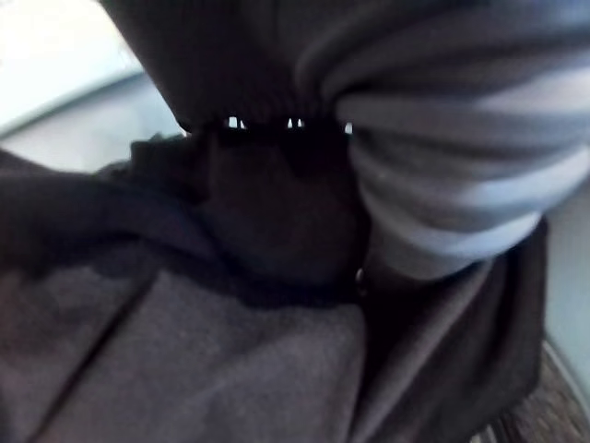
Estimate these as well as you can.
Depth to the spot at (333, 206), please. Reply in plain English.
Relative to the camera, the spot at (333, 206) sits at a depth of 3.1 inches.
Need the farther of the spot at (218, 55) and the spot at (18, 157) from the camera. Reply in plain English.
Comparing the spot at (18, 157) and the spot at (218, 55), the more distant object is the spot at (18, 157).
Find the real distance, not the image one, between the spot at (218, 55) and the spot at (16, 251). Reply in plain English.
As the crow flies, the spot at (218, 55) to the spot at (16, 251) is 3.0 inches.
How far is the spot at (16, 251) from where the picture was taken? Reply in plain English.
The estimated depth of the spot at (16, 251) from the camera is 3.1 inches.
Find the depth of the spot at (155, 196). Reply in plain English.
In this image, the depth of the spot at (155, 196) is roughly 3.3 inches.
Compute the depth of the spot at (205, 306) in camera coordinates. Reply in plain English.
Relative to the camera, the spot at (205, 306) sits at a depth of 3.1 inches.
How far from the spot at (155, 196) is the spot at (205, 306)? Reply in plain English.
The direct distance between the spot at (205, 306) and the spot at (155, 196) works out to 1.4 inches.
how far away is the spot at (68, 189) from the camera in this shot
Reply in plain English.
The distance from the camera to the spot at (68, 189) is 3.2 inches.
